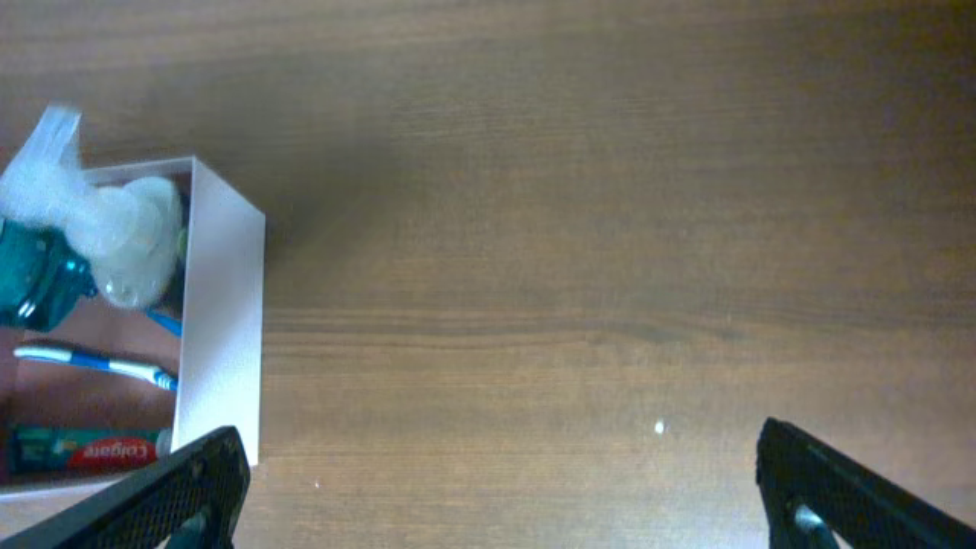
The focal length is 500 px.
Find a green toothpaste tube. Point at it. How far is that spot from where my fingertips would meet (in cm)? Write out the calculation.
Where the fingertips would meet: pixel (482, 454), depth ~ 9.5 cm
Green toothpaste tube: pixel (49, 449), depth ~ 34.2 cm
Forward = object depth - fingertip depth = 34.2 - 9.5 = 24.7 cm
Right of the fingertips ~ -30.3 cm
Down from the fingertips ~ 8.8 cm
Distance = sqrt(forward**2 + right**2 + down**2) = sqrt(24.7**2 + (-30.3)**2 + 8.8**2) = 40.1 cm
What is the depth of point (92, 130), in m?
0.437
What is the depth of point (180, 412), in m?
0.266
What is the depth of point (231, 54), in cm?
45.3
